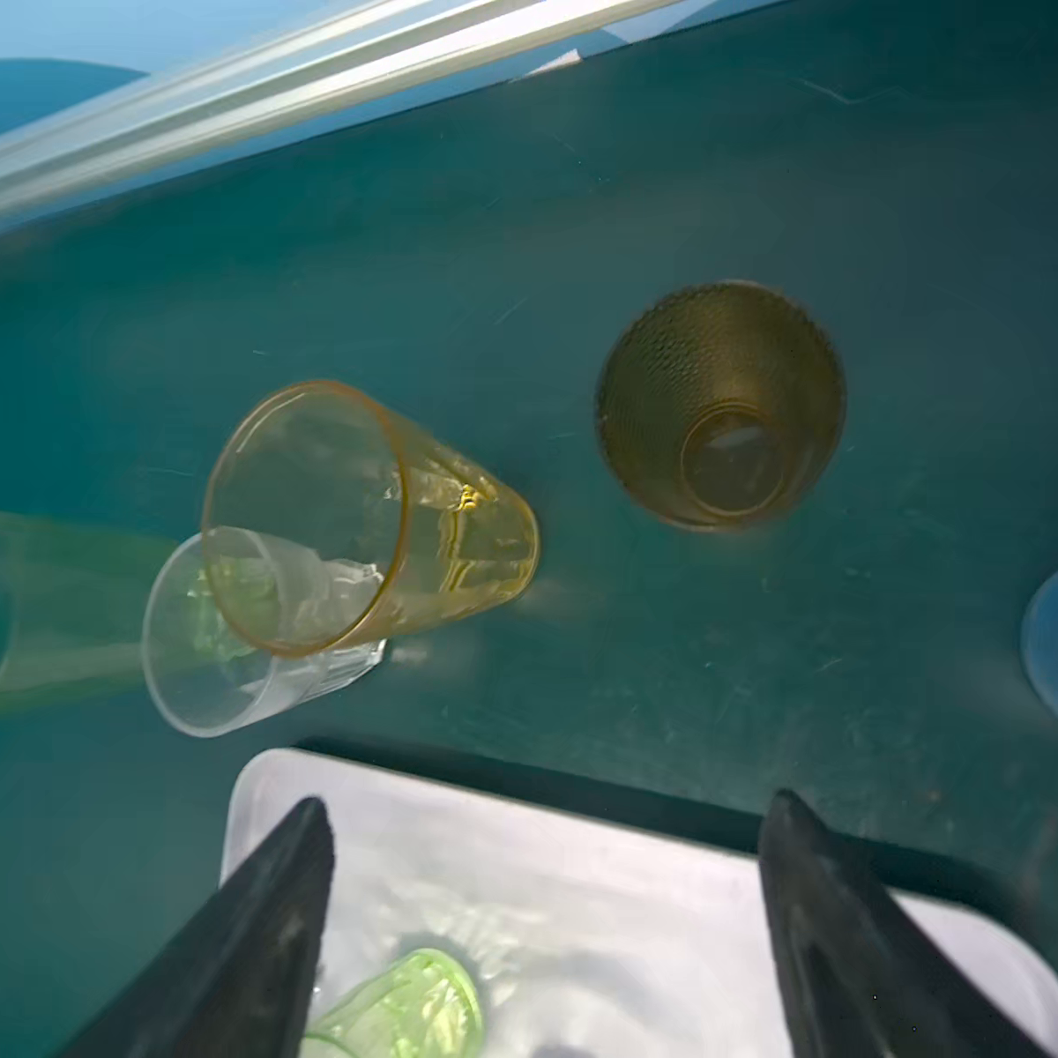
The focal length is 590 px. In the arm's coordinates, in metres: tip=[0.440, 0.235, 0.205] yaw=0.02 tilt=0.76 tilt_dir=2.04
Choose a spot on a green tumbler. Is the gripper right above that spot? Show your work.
Green tumbler: pixel (405, 1016)
Spot straight below the gripper: (693, 710)
Gap right in the image ~ -0.115 m
Gap up in the image ~ -0.114 m
Image right, in the arm's axes = (cos(yaw), sin(yaw)) = (cos(0.02), sin(0.02)) = (1.000, 0.020)
Image up, in the arm's axes = (-sin(yaw), cos(yaw)) = (-0.020, 1.000)
Move = gap right * image right + gap up * image up = -0.115 * (1.000, 0.020) + (-0.114) * (-0.020, 1.000) = (-0.113, -0.116) m
New position = tip + move = (0.440, 0.235) + (-0.113, -0.116) = (0.327, 0.119) m
Distance to move = sqrt((-0.113)**2 + (-0.116)**2) = 0.162 m
Lined up (within 0.02 m)? 0.162 >= 0.02, so no
